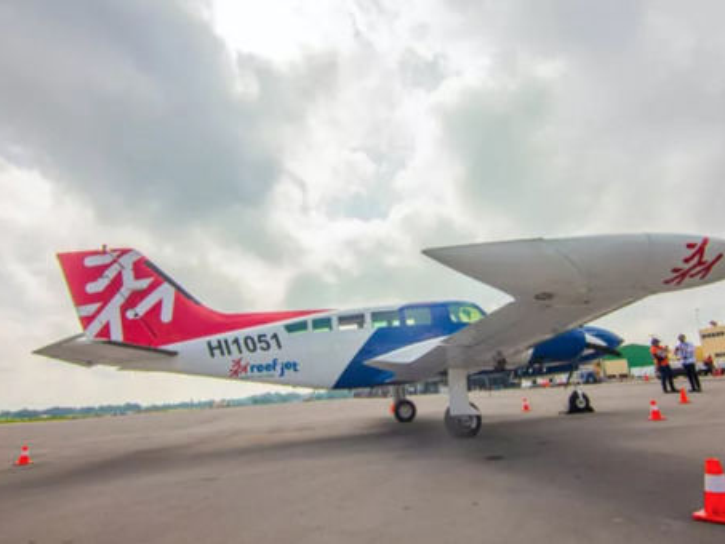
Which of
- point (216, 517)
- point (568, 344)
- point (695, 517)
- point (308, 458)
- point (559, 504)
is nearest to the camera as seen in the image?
point (695, 517)

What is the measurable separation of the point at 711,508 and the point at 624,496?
87cm

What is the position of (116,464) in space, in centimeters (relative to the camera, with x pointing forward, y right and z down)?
(947, -477, 381)

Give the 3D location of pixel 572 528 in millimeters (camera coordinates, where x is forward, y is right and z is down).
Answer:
(3193, 1573, 1926)

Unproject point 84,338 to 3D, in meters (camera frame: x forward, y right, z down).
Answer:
(10.18, -5.75, 1.41)

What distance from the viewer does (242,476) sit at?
673 cm

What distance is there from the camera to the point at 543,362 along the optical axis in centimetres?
1002

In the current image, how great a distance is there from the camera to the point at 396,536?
342cm

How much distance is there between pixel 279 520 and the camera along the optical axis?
13.8 ft

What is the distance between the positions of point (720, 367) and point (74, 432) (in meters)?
49.0

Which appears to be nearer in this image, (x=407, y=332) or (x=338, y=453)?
(x=338, y=453)

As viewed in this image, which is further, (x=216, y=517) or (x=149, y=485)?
(x=149, y=485)

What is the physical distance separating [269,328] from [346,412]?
1376cm

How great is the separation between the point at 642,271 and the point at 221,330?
9171 millimetres

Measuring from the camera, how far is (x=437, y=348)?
26.7ft

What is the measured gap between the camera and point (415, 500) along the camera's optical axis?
4444mm

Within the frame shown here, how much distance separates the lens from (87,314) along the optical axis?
11.1 meters

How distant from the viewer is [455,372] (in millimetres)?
8628

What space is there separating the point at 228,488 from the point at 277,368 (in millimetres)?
4562

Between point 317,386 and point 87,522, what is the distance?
5.98 meters

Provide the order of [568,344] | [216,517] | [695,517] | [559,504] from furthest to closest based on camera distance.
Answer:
[568,344] → [216,517] → [559,504] → [695,517]

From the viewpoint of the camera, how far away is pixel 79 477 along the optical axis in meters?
8.14

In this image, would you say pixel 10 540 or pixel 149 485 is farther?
pixel 149 485
